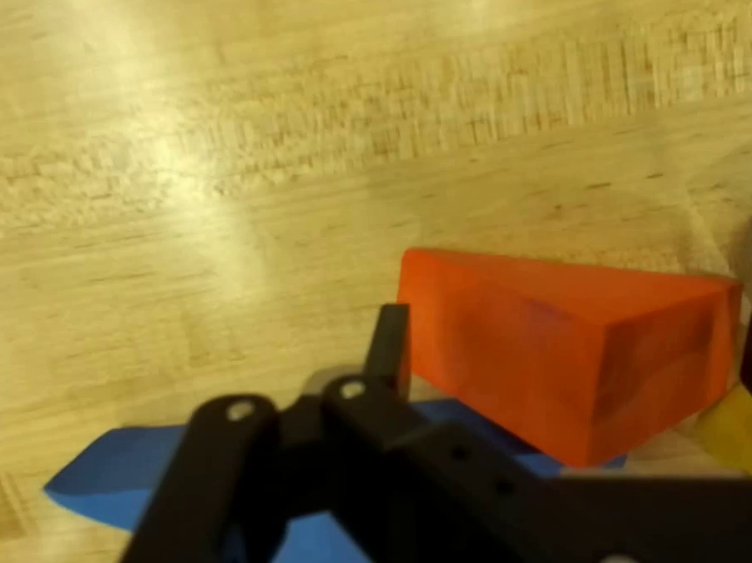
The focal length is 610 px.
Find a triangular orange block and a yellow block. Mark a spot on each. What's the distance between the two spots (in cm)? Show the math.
Triangular orange block: at (508, 346), depth ≈ 16.1 cm
Yellow block: at (745, 433), depth ≈ 17.2 cm
Gap across the image ≈ 7.2 cm
Depth gap = 17.2 − 16.1 = 1.1 cm
Distance = √(gap across the image² + depth gap²) = √(7.2² + 1.1²) = 7.3 cm
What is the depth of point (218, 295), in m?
0.197
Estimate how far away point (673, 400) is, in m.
0.168
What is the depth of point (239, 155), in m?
0.185
